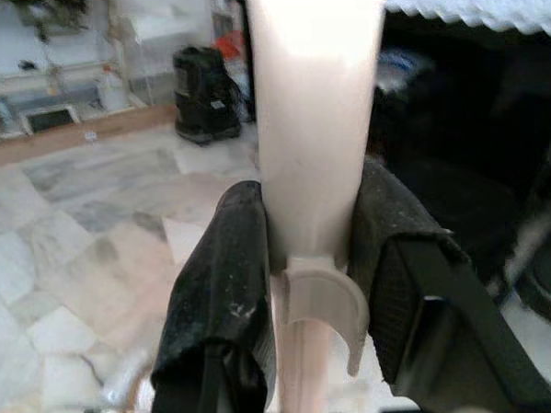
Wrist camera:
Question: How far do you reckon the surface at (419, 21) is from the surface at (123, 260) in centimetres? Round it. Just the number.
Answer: 113

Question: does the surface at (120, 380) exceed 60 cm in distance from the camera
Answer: yes

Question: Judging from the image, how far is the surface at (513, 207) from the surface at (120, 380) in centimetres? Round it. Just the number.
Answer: 103

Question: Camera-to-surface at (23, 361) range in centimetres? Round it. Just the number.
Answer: 89

